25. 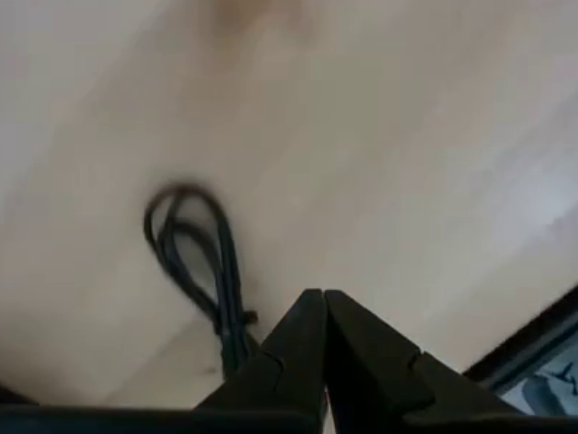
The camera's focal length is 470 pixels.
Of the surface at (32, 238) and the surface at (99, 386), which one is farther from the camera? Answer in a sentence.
When the surface at (99, 386) and the surface at (32, 238) are compared by camera distance, the farther is the surface at (99, 386).
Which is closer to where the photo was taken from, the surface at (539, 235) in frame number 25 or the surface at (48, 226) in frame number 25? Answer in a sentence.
Comparing the surface at (539, 235) in frame number 25 with the surface at (48, 226) in frame number 25, the nearer to the camera is the surface at (48, 226) in frame number 25.
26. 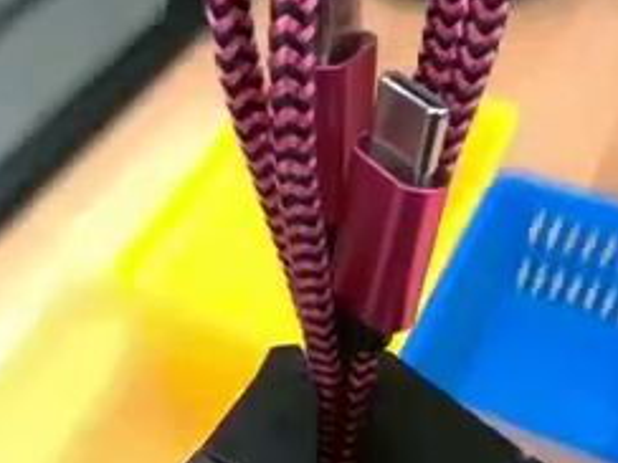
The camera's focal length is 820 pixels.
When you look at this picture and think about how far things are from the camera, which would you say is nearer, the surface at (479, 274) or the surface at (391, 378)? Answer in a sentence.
Between the surface at (479, 274) and the surface at (391, 378), the one closer to the camera is the surface at (391, 378).
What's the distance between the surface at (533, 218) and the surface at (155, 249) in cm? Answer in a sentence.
A straight line from the surface at (533, 218) to the surface at (155, 249) would be 15.0cm long.
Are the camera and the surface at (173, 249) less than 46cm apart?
Yes
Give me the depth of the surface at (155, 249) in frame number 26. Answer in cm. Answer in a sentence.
The depth at the surface at (155, 249) in frame number 26 is 32.0cm.
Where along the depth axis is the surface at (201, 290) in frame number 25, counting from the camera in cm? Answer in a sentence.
The surface at (201, 290) in frame number 25 lies at roughly 21.0cm from the camera.
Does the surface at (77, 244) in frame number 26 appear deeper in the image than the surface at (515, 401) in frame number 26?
Yes
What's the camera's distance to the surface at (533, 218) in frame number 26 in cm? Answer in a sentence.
The camera's distance to the surface at (533, 218) in frame number 26 comes out to 33.3cm.
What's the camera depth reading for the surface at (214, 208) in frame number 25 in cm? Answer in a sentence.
The distance from the camera to the surface at (214, 208) in frame number 25 is 19.7cm.
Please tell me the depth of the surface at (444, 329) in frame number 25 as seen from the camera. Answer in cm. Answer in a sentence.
Measured from the camera, the surface at (444, 329) in frame number 25 is 25.2cm away.
